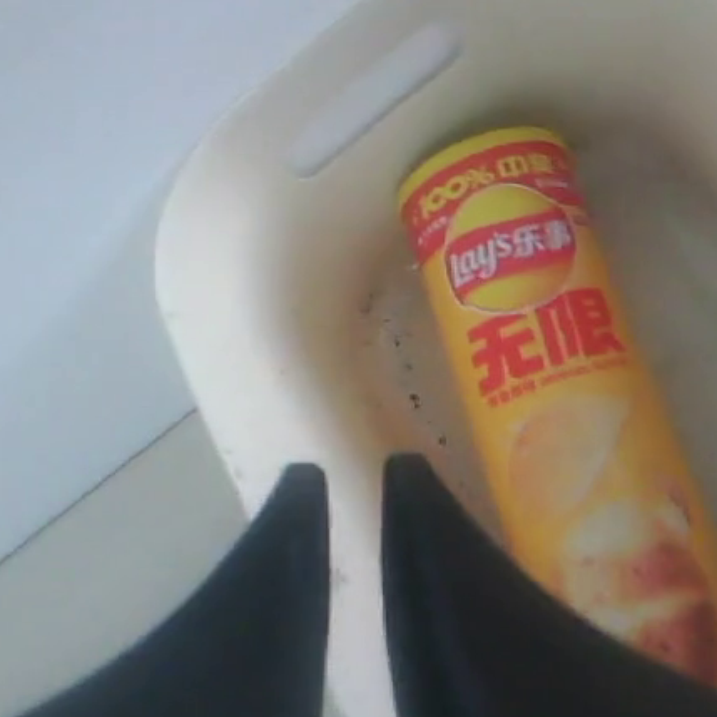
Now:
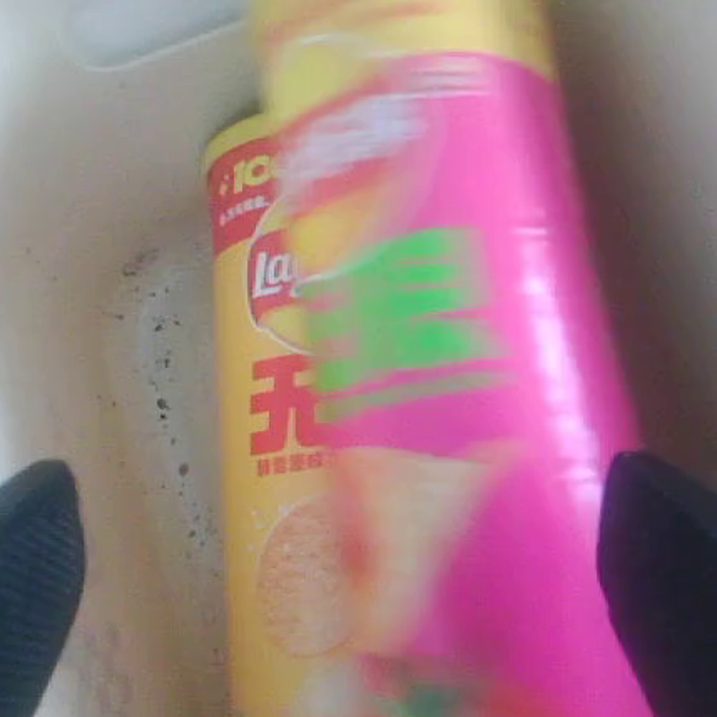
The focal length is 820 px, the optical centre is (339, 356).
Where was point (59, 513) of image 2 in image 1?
on the gripper
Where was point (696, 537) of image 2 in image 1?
on the gripper
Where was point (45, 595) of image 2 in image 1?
on the gripper
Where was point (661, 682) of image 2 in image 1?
on the gripper
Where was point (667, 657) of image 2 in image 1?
on the gripper
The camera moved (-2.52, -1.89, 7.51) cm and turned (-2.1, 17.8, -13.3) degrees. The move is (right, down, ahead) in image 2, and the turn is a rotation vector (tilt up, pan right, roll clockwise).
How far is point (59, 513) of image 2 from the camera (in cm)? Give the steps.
Same point in image 1: it moves with the camera, so can't triangulate
Estimated depth ≈ 11.1 cm
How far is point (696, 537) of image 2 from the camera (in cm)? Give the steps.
Same point in image 1: it moves with the camera, so can't triangulate
Estimated depth ≈ 9.3 cm
